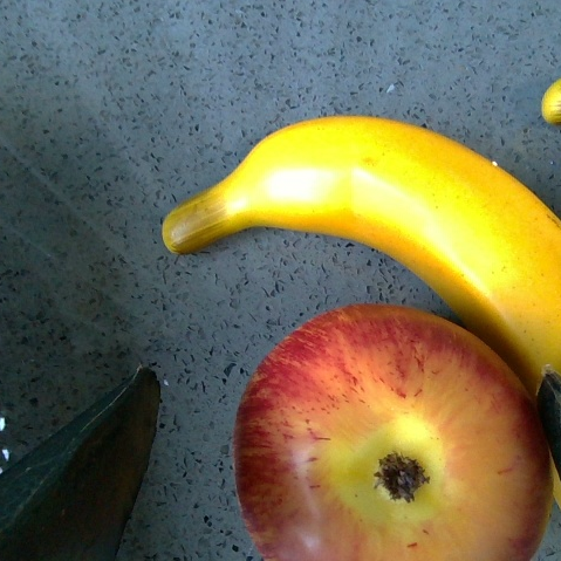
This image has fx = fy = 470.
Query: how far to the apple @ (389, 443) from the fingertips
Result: 0.019 meters
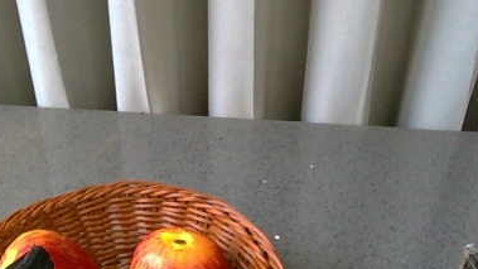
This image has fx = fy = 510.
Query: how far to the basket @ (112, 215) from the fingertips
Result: 0.343 meters
